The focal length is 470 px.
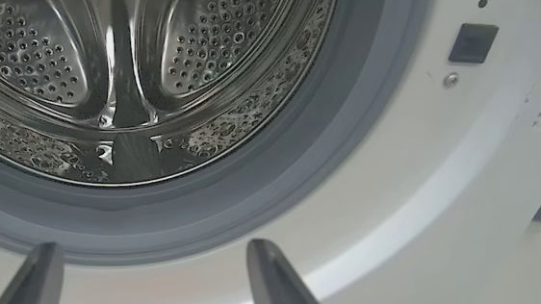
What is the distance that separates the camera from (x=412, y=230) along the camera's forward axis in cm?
33.6

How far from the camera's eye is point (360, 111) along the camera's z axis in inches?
11.34

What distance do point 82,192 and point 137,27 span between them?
0.280m

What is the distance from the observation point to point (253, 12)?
0.558 metres

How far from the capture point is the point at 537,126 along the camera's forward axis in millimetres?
310

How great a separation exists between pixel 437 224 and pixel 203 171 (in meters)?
0.154

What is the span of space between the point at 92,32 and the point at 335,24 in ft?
1.110

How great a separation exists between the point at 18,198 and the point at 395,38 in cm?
24.3

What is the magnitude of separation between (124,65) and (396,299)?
1.262ft

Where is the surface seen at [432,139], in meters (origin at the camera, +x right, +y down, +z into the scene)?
(0.095, -0.006, 0.316)

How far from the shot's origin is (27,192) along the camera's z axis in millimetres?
290

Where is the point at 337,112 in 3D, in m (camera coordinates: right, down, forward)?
(0.037, -0.021, 0.287)

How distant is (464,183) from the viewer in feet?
1.053

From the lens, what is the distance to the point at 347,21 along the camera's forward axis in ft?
0.918

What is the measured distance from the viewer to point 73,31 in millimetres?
510

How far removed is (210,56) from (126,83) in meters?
0.108

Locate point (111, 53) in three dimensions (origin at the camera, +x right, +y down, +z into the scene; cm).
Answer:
(-18.6, -11.7, 54.0)

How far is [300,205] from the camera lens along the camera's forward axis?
322mm
